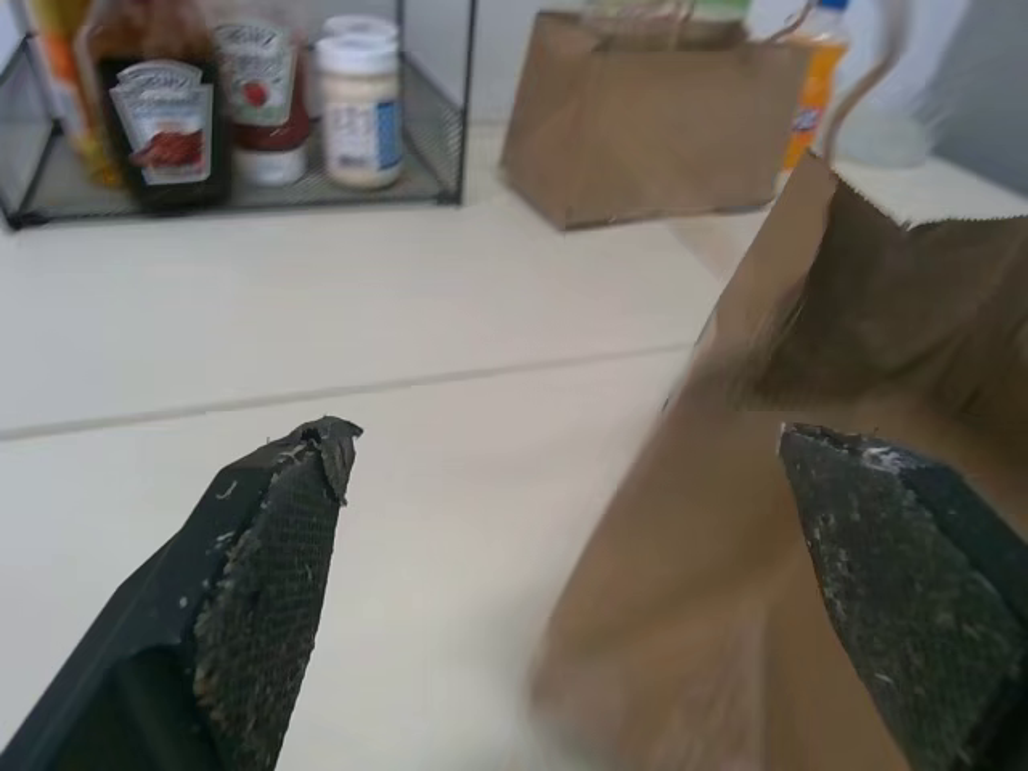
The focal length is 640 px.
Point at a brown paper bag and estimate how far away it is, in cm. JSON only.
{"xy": [619, 135], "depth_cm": 45.4}
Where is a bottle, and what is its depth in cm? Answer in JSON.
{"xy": [823, 31], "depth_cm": 57.5}
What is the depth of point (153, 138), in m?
0.40
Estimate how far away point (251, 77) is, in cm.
43.7
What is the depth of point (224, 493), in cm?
7.2
